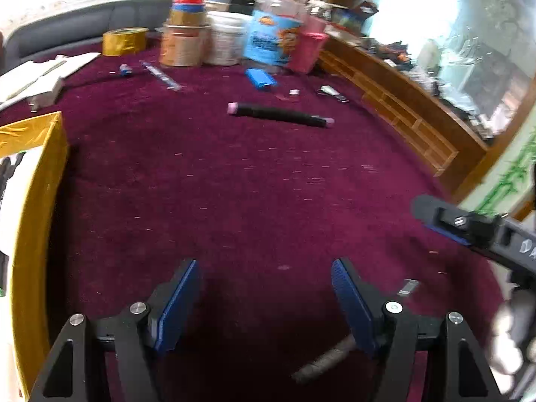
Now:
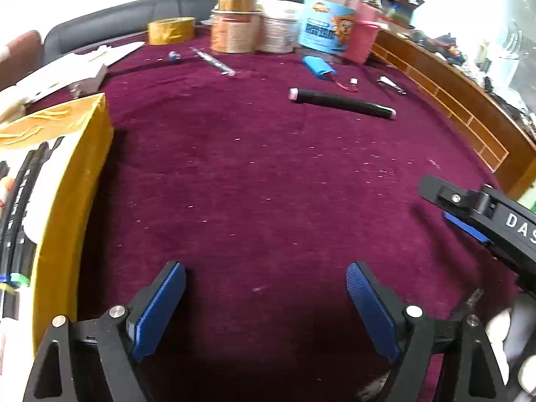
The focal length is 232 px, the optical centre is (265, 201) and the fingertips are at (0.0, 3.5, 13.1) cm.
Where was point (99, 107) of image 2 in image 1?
[56, 125]
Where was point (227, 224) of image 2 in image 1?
[167, 232]
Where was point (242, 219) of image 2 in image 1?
[180, 227]
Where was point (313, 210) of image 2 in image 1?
[244, 217]
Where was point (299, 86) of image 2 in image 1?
[240, 99]
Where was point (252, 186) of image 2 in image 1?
[189, 197]
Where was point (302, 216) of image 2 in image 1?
[234, 222]
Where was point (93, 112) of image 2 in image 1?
[52, 130]
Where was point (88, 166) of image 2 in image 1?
[49, 181]
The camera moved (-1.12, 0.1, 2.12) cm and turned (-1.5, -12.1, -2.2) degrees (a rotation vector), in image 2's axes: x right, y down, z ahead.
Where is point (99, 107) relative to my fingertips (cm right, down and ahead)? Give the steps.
Match in image 1: (56, 125)
Lens distortion: too large to triangulate
Depth ≈ 13.9 cm
Right of the camera ≈ -13.4 cm
Down from the camera ≈ -7.6 cm
Offset = (right, down, depth) - fingertips = (-13.4, -7.6, 13.9) - (0.0, 3.5, 13.1) = (-13.4, -11.1, 0.8) cm
If I closed now, would that point be between the fingertips? no
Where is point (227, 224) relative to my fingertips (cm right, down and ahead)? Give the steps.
Match in image 1: (167, 232)
Lens distortion: small
Corrected for the turn = (167, 232) rotated by (1.5, 12.1, 2.2) degrees = (220, 221)
Shift in x = 220 - 227 = -7 px, too small to triangulate
Depth ≈ 14.0 cm
Right of the camera = (x - centre x) * depth / focal length = (227 - 265) * 14.0 / 232 = -2.3 cm
Down from the camera = (y - centre y) * depth / focal length = (224 - 201) * 14.0 / 232 = 1.4 cm
Offset = (right, down, depth) - fingertips = (-2.3, 1.4, 14.0) - (0.0, 3.5, 13.1) = (-2.3, -2.1, 0.9) cm
If I closed now, would that point be between the fingertips? maybe
